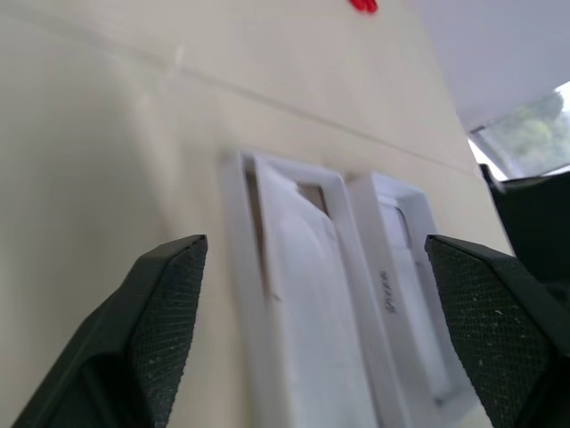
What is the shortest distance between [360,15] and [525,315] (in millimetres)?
541

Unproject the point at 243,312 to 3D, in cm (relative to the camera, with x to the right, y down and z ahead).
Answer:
(-2.1, 4.9, 17.7)

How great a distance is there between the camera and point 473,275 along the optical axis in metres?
0.078

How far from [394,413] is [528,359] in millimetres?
185

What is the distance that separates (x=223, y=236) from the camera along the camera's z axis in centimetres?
18.6

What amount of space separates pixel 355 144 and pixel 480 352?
0.934 ft

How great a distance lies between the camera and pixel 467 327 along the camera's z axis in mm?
79

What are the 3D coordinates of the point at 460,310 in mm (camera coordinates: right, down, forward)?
(42, 23, 83)

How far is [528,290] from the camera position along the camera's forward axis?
0.066 metres

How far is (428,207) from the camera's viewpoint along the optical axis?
349mm

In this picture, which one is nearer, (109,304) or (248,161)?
(109,304)

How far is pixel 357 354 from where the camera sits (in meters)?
0.217

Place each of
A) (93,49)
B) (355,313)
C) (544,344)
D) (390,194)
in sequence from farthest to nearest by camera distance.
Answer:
(390,194)
(355,313)
(93,49)
(544,344)

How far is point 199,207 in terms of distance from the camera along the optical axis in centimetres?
18.4

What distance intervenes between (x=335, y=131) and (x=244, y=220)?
0.533 ft

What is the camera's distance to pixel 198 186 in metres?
0.188

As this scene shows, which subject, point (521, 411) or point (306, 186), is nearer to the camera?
point (521, 411)

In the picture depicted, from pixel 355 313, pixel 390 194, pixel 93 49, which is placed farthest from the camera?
pixel 390 194

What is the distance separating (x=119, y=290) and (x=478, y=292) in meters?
0.073

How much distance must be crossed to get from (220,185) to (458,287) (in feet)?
0.470

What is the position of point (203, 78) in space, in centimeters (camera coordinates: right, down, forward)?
(-5.3, -8.9, 22.6)

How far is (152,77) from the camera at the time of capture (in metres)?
0.197

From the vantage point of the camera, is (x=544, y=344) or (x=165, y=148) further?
(x=165, y=148)
